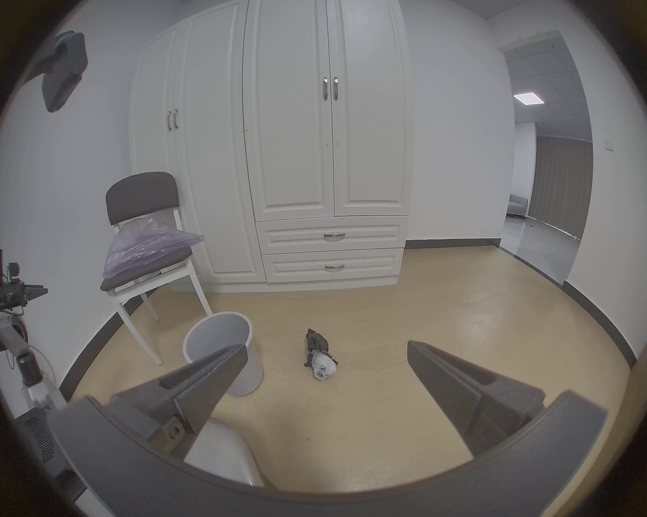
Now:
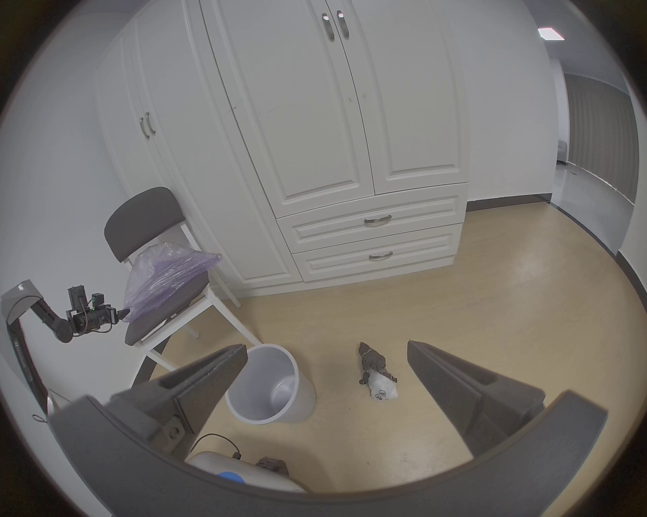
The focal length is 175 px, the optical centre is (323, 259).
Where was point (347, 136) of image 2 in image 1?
[321, 169]
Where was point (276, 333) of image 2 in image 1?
hidden
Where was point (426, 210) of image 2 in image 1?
[373, 233]
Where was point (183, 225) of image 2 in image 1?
[175, 210]
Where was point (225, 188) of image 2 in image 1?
[221, 189]
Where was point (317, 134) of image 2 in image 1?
[299, 164]
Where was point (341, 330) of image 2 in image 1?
[293, 324]
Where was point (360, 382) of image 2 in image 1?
[305, 364]
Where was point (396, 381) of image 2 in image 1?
[337, 363]
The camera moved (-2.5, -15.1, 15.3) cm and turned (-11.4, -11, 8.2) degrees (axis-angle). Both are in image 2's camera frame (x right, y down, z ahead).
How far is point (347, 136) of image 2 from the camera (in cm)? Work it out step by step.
In image 1: (321, 169)
Lens distortion: too large to triangulate
Estimated depth ≈ 49.3 cm
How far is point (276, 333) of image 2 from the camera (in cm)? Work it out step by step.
In image 1: hidden, so can't triangulate
Estimated depth ≈ 78.5 cm
